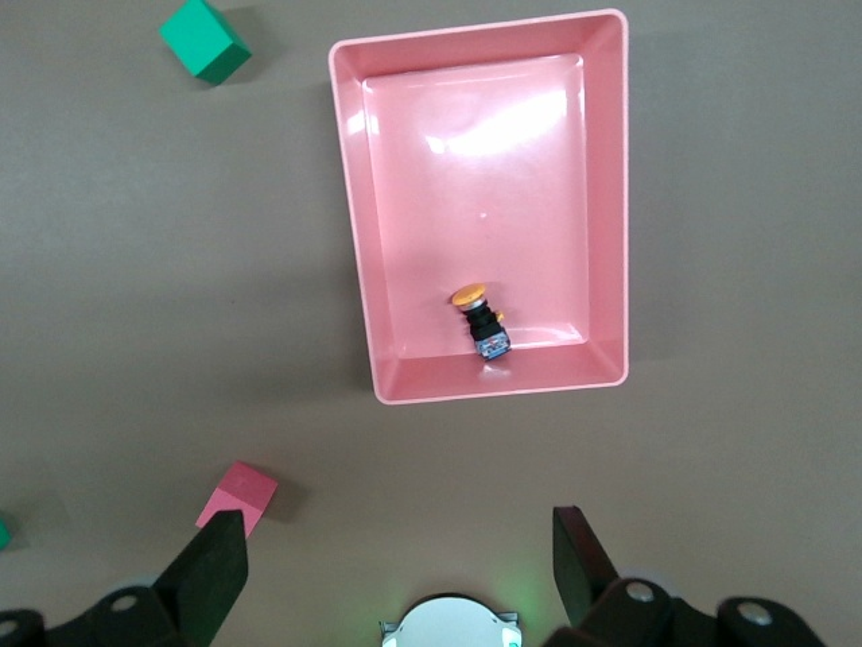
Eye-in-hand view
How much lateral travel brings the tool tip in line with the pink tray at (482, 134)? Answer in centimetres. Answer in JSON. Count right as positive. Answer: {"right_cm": 6}
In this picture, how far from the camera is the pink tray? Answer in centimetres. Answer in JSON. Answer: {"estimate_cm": 53}
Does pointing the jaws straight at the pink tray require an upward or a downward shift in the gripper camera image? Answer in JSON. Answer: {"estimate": "up"}
